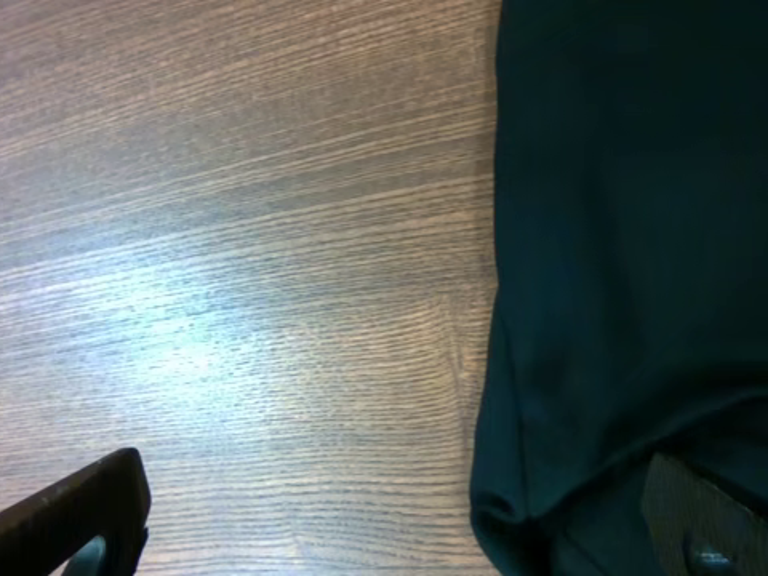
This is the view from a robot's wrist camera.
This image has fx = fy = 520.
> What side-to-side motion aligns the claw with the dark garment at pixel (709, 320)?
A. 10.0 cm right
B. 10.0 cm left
A. 10.0 cm right
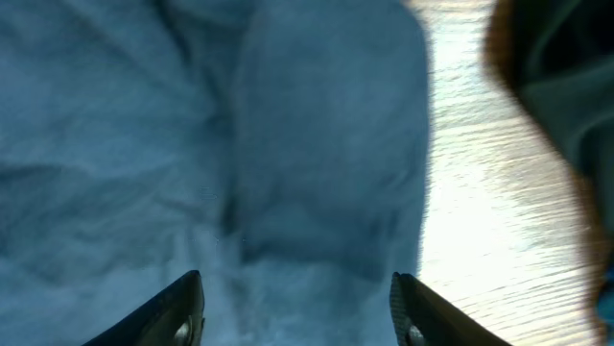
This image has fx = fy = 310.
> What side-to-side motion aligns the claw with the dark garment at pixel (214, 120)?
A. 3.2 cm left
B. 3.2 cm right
A. 3.2 cm left
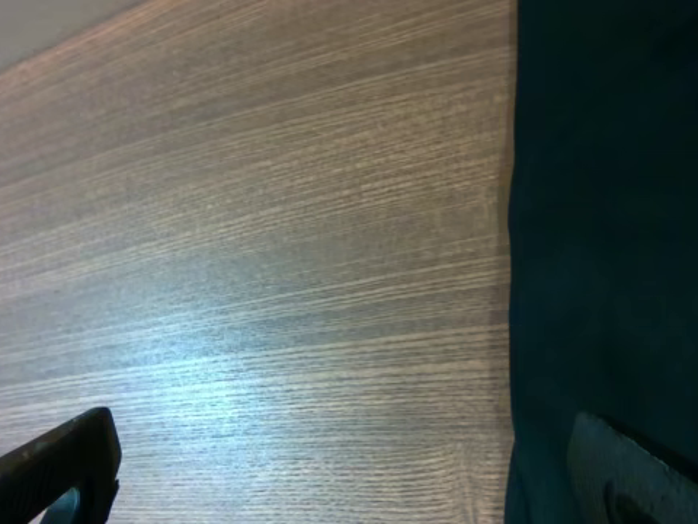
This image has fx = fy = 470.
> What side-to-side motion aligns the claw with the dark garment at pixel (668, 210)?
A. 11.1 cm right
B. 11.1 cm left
A. 11.1 cm right
